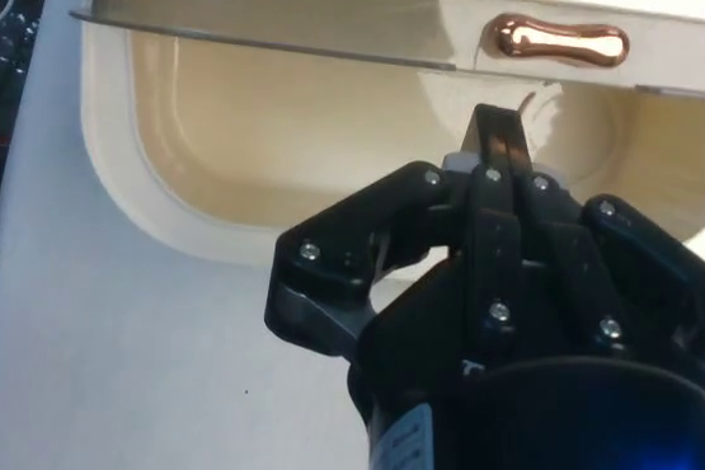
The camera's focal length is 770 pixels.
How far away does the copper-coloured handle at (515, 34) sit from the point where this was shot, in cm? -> about 25.0 cm
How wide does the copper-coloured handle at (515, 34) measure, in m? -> about 0.011 m
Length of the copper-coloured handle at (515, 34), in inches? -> about 1.8 in
